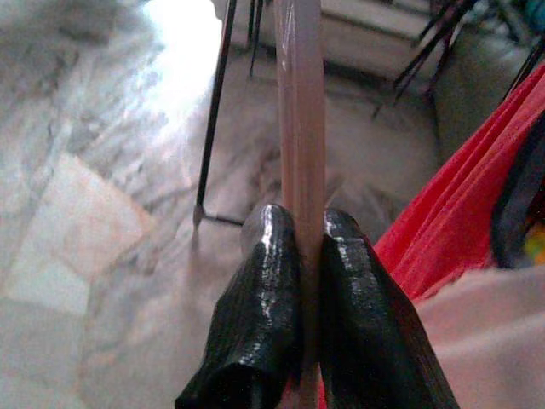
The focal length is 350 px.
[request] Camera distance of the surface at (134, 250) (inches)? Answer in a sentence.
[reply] In this image, the depth of the surface at (134, 250) is roughly 31 in.
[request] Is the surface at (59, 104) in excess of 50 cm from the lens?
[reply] yep
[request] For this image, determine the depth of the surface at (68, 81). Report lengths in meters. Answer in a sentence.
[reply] The surface at (68, 81) lies at roughly 1.04 m from the camera.
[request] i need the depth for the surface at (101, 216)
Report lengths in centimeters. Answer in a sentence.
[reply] The range from the camera to the surface at (101, 216) is 82 cm.
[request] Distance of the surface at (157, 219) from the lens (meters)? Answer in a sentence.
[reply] The distance between the lens and the surface at (157, 219) is 0.85 m.
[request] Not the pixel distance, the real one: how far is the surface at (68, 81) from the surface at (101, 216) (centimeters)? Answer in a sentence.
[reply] The distance from the surface at (68, 81) to the surface at (101, 216) is 50 cm.
